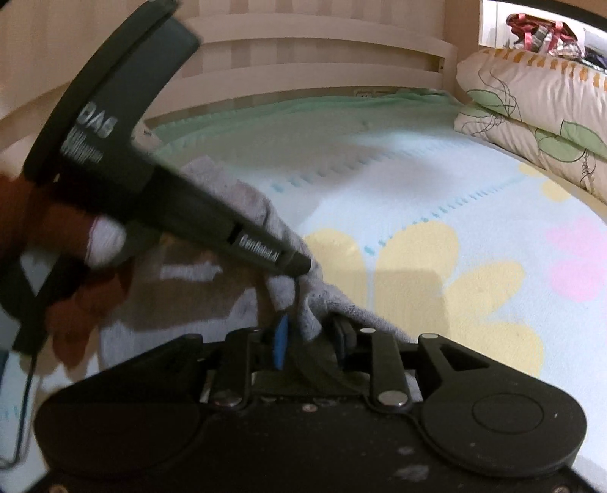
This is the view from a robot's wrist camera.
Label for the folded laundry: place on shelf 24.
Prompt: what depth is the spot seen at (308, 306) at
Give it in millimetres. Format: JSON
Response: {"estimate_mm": 142}

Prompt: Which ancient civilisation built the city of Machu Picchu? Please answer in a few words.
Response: The Inca civilisation

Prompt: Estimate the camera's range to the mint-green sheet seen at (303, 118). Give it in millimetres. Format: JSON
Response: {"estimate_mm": 587}

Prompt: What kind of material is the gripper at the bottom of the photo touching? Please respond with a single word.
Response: Fabric

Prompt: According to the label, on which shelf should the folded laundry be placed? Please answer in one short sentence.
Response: The folded laundry should be placed on shelf 24.

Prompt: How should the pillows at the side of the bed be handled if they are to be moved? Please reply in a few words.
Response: Lift them gently, one by one.

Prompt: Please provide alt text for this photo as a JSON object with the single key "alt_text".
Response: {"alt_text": "Black grippers working with a piece of grey material on a bed with a flower-patterned sheet."}

